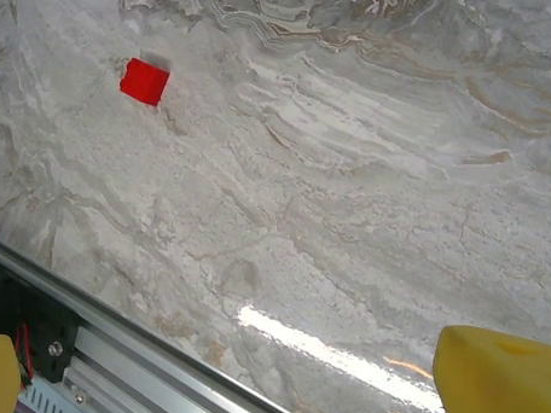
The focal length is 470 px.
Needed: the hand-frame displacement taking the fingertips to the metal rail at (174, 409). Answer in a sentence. To land the fingertips on the metal rail, translate the gripper 0.037 meters to the left, 0.260 meters down and 0.191 meters forward.
